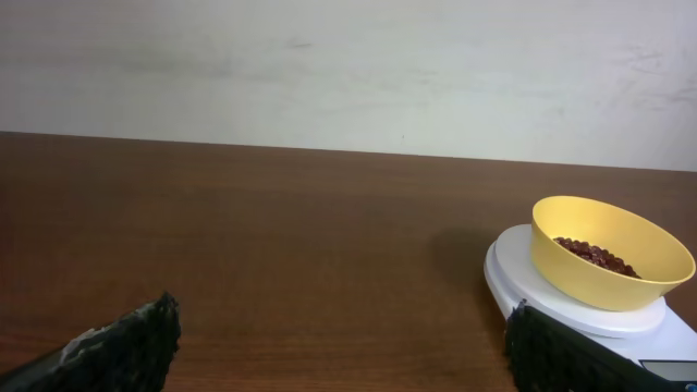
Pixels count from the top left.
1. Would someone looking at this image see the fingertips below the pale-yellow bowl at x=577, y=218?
yes
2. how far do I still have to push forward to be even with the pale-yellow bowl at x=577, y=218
about 23.7 cm
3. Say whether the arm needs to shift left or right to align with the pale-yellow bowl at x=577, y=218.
right
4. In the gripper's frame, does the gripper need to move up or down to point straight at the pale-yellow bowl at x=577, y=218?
down
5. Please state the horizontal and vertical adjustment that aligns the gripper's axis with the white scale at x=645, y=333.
right: 23.9 cm, down: 15.1 cm
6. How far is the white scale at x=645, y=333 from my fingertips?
about 31.3 cm
